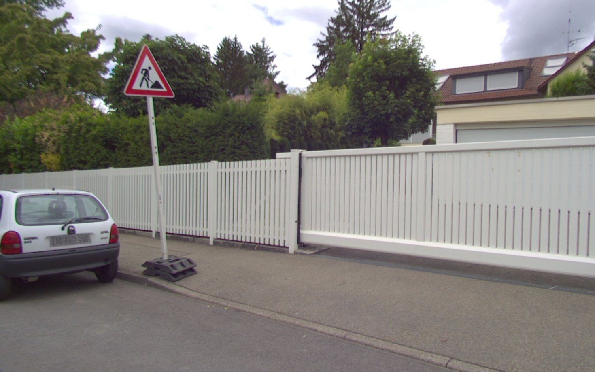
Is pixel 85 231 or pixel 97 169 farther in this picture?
pixel 97 169

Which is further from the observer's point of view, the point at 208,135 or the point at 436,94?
the point at 436,94

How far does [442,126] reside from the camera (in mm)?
11467

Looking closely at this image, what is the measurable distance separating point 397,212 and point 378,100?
9.57m

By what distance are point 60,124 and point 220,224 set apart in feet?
31.3

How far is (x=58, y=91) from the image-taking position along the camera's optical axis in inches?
846

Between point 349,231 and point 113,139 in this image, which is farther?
point 113,139

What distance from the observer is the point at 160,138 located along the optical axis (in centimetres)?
1091

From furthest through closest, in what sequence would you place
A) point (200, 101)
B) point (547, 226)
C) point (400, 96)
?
point (200, 101), point (400, 96), point (547, 226)

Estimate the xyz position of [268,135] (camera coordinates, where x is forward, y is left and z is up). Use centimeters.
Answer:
(920, 65, 111)

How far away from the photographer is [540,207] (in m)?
4.72

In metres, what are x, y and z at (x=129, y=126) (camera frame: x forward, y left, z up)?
(11.67, 4.78, 1.67)

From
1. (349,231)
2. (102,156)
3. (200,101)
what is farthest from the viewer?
(200,101)

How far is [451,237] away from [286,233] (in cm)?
282

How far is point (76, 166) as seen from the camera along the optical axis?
1298 cm

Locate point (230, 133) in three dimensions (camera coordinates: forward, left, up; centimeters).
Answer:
(871, 143, 110)

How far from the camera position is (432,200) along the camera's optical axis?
5506mm

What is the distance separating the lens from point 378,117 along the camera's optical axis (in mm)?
14539

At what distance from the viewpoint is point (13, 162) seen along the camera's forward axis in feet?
51.6

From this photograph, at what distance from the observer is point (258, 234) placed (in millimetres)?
7475

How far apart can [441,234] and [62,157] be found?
12.3 meters

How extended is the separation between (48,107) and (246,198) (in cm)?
1371

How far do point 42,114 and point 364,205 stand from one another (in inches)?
525
